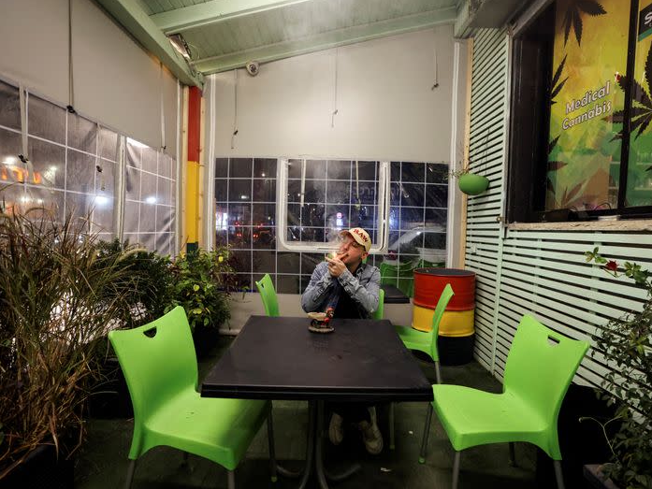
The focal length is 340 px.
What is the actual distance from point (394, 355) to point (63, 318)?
1506 millimetres

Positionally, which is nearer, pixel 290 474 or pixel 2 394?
pixel 2 394

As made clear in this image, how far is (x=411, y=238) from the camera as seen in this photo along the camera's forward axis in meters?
4.36

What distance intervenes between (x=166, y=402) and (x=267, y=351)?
55 centimetres

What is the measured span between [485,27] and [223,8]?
102 inches

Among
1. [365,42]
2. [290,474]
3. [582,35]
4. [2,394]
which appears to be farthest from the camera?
[365,42]

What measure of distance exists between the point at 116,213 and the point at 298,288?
2.21 meters

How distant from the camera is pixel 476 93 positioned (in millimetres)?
4026

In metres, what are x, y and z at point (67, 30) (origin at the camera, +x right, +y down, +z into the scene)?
(-1.91, -1.58, 2.53)

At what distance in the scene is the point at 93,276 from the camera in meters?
1.64

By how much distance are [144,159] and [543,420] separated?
3960 mm

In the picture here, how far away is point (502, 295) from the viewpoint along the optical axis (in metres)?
3.26

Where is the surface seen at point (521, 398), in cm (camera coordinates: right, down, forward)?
(105, 83, 180)

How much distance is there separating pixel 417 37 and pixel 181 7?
2.73m

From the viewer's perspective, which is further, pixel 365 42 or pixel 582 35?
pixel 365 42

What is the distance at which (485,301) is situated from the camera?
360 centimetres

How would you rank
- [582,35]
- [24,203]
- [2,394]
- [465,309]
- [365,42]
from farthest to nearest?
[365,42], [465,309], [582,35], [24,203], [2,394]

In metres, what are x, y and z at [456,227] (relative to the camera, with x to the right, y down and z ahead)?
(1.68, -0.21, 4.32)

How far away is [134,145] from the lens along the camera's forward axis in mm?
3417

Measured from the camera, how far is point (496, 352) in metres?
3.28

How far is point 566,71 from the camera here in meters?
2.82

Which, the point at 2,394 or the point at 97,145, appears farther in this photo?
the point at 97,145

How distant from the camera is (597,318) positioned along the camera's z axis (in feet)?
6.78
